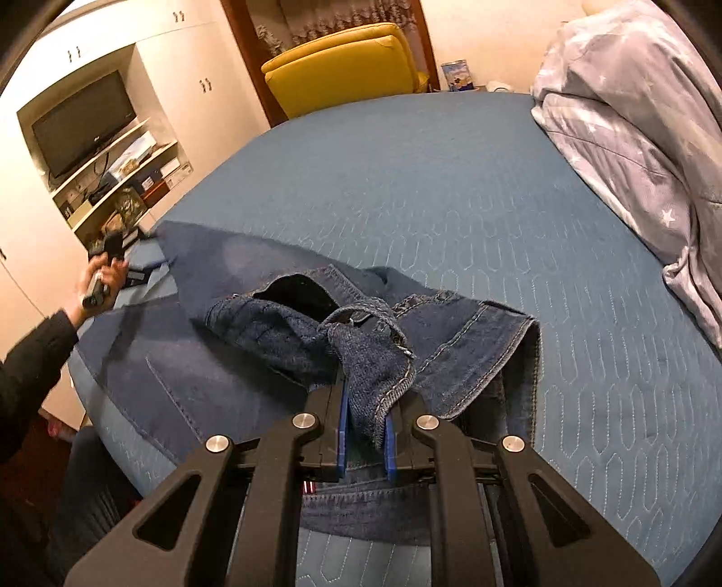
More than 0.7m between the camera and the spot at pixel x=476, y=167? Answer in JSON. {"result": false}
